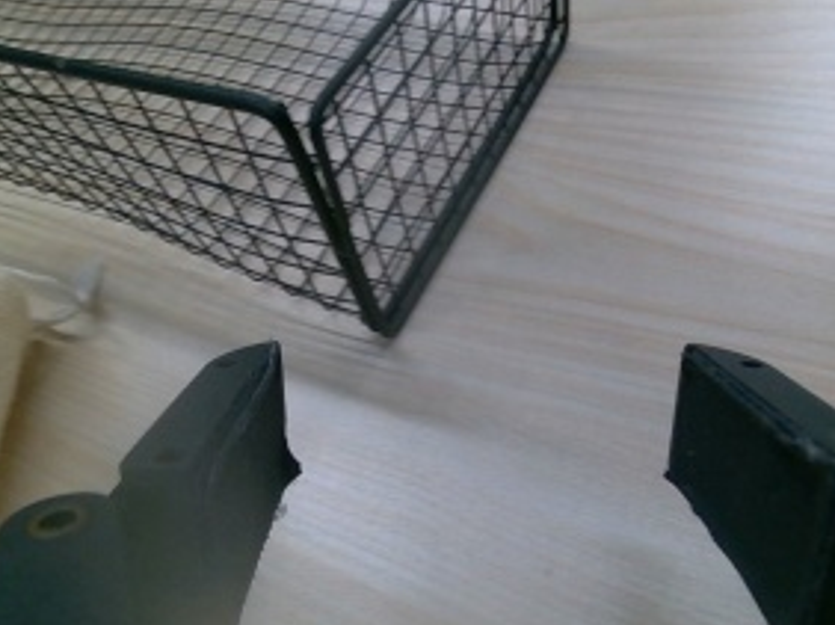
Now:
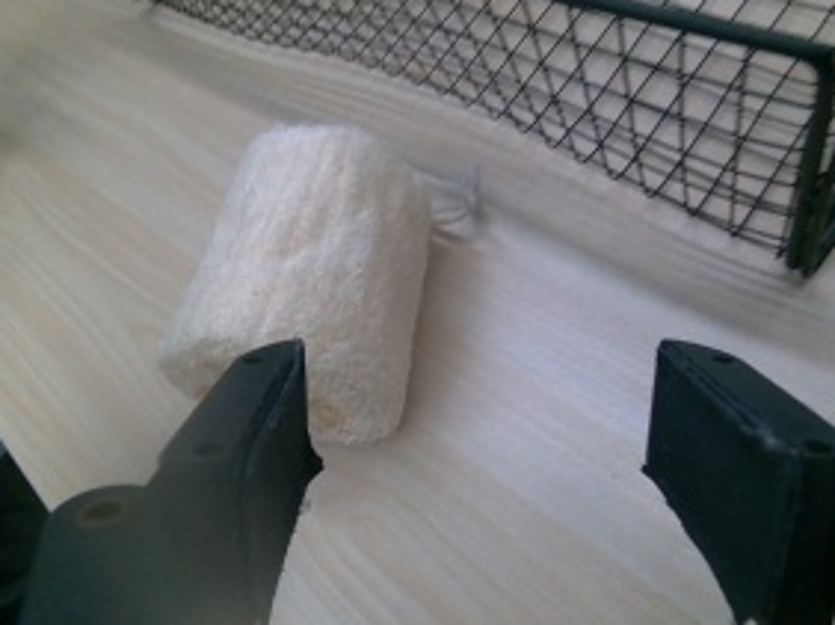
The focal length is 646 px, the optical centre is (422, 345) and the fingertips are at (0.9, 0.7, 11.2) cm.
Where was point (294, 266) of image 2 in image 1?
out of view
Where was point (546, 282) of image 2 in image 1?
[162, 373]
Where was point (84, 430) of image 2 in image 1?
out of view
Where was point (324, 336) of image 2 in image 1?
out of view
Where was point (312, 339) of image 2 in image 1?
out of view
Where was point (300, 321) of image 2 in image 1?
out of view
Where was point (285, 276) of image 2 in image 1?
out of view
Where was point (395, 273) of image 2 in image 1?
out of view
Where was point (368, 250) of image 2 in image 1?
out of view
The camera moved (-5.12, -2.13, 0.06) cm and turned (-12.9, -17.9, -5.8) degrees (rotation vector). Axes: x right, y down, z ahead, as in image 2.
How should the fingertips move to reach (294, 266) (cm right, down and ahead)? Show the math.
Same point in image 1: out of view, so can't triangulate
Estimated depth: about 16.2 cm
Right of the camera = (x - centre x) * depth / focal length = (294 - 422) * 16.2 / 646 = -3.2 cm
Down from the camera = (y - centre y) * depth / focal length = (266 - 345) * 16.2 / 646 = -2.0 cm
From the fingertips = (right, down, depth) - fingertips = (-3.2, -2.0, 16.2) - (0.9, 0.7, 11.2) = (-4.1, -2.7, 5.0) cm
Between the fingers? no
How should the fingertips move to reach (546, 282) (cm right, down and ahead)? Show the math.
Same point in image 1: (162, 373)
Lens distortion: small
Without the rotation = (162, 373) rotated by (12.9, 17.9, 5.8) degrees = (380, 213)
Shift in x = 380 - 546 = -166 px
Pixels from centre = 380 - 422 = -42 px
Depth = (focal length * move right - pixels from centre * move ahead) / shift = (646 * (-5.12) - (-42) * 0.06) / (-166) = (-3307.52 - (-2.52)) / (-166) = -3305 / (-166) = 19.9 cm
Right of the camera = (x - centre x) * depth / focal length = (546 - 422) * 19.9 / 646 = 3.8 cm
Down from the camera = (y - centre y) * depth / focal length = (282 - 345) * 19.9 / 646 = -1.9 cm
From the fingertips = (right, down, depth) - fingertips = (3.8, -1.9, 19.9) - (0.9, 0.7, 11.2) = (2.9, -2.6, 8.7) cm
Between the fingers? no
